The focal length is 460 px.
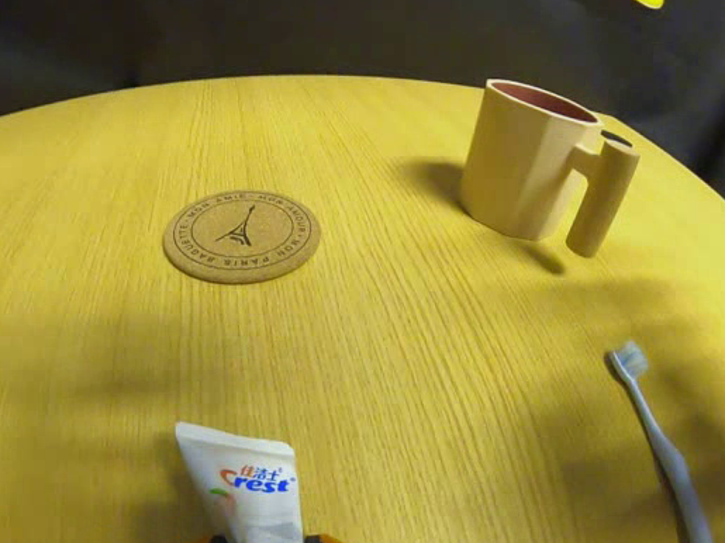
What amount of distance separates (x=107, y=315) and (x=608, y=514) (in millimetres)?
264

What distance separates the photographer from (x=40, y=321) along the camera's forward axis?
185mm

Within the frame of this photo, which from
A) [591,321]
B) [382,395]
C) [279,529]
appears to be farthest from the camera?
[591,321]

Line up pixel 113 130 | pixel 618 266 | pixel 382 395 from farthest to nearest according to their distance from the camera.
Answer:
pixel 113 130 > pixel 618 266 > pixel 382 395

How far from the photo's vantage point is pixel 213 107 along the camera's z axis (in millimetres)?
417

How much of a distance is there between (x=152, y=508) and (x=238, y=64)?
545mm

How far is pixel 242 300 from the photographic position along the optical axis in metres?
0.216

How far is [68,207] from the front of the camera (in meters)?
0.264

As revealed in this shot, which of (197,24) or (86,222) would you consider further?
(197,24)

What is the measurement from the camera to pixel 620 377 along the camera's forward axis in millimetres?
217

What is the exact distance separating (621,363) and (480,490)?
125 millimetres

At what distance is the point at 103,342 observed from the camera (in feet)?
0.598

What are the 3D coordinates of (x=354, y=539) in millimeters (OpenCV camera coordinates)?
(1, 106, 134)

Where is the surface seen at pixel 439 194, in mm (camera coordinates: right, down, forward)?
(58, -65, 325)

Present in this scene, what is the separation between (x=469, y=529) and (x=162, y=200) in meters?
0.277

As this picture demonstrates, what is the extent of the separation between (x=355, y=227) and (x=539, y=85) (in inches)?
19.85

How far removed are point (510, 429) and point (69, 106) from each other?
0.572 meters

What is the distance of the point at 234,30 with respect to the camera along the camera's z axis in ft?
1.493

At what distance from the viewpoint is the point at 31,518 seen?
0.110 meters

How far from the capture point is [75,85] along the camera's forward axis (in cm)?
44.1

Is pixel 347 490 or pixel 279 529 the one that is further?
pixel 347 490

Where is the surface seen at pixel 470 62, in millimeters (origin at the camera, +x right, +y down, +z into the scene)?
(160, -329, 547)

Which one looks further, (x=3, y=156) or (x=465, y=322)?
(x=3, y=156)
